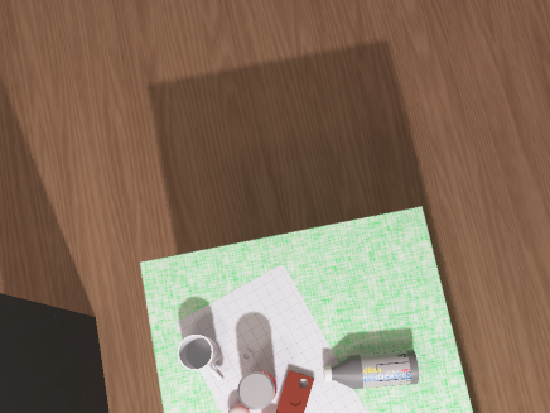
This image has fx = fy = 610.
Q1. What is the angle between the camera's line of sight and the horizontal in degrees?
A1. 75 deg

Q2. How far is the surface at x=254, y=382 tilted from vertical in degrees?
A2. 89 deg

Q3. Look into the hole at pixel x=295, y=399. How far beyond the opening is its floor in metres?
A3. 0.003 m

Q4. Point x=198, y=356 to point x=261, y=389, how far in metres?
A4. 0.185 m

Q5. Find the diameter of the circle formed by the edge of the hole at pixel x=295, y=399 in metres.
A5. 0.023 m

